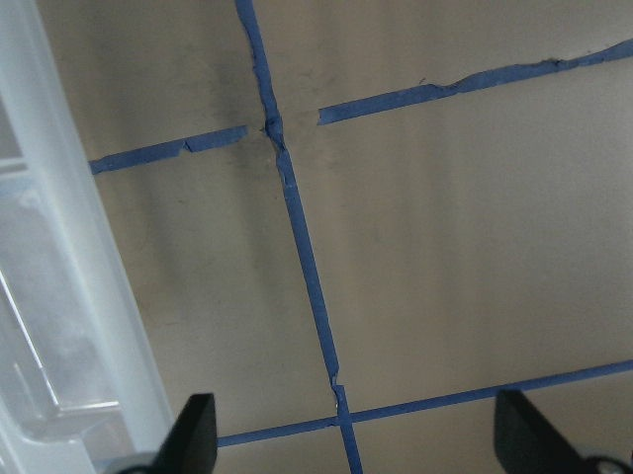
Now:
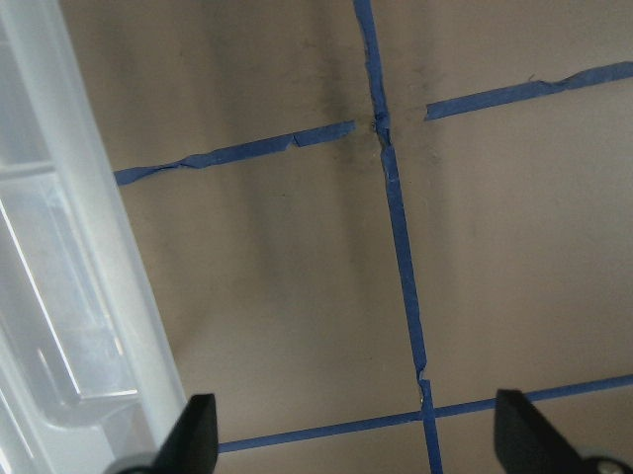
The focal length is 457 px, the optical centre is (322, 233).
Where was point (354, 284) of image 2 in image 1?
[259, 291]
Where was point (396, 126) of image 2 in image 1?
[289, 131]
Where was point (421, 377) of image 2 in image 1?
[335, 383]
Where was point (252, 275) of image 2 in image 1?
[154, 282]
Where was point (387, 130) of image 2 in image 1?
[280, 135]
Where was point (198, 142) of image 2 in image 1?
[87, 148]
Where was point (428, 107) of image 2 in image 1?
[320, 111]
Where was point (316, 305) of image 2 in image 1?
[223, 312]
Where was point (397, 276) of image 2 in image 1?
[302, 282]
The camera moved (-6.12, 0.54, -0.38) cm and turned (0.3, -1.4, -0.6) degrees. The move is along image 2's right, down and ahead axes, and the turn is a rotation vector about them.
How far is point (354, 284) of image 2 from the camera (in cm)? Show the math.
Match in image 1: (259, 291)
Lens distortion: small
Without the rotation = (259, 291) rotated by (-0.3, 1.4, 0.6) degrees = (270, 293)
Parallax in x = 270 - 354 = -84 px
Pixels from centre = 270 - 322 = -52 px
Depth = (focal length * move right - pixels from centre * move ahead) / parallax = (457 * (-6.12) - (-52) * (-0.38)) / (-84) = (-2796.84 - 19.76) / (-84) = -2816.6 / (-84) = 33.5 cm
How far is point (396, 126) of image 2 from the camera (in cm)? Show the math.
Match in image 1: (289, 131)
Lens distortion: small
Without the rotation = (289, 131) rotated by (-0.3, 1.4, 0.6) degrees = (301, 133)
Parallax in x = 301 - 396 = -95 px
Pixels from centre = 301 - 322 = -21 px
Depth = (focal length * move right - pixels from centre * move ahead) / parallax = (457 * (-6.12) - (-21) * (-0.38)) / (-95) = (-2796.84 - 7.98) / (-95) = -2804.82 / (-95) = 29.5 cm
